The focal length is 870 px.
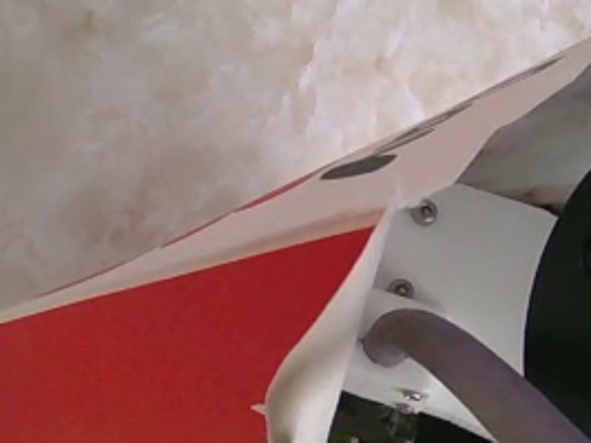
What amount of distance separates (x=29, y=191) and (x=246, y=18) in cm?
14.2

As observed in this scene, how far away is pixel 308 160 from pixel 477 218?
238 millimetres

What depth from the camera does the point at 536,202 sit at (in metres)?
0.193

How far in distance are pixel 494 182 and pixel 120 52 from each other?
0.224 metres

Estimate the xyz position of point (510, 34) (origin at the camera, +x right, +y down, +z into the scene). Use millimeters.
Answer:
(133, -116, 539)

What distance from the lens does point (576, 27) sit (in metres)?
0.585

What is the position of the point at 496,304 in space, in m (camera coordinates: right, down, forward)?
(0.042, 0.017, 0.183)

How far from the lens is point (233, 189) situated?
1.289 ft

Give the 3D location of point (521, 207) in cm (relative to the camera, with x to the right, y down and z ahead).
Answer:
(4.9, -0.3, 19.0)

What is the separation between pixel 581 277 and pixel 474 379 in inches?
0.83

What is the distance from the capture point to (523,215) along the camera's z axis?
0.190 m

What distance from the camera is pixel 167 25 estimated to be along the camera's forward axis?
38.8cm

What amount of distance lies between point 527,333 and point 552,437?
0.108ft

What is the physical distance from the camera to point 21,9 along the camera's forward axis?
346mm

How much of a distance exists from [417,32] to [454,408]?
351 millimetres

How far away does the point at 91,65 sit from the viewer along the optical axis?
362 mm

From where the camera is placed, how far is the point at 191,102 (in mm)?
388

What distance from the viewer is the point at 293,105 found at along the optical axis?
0.423 meters
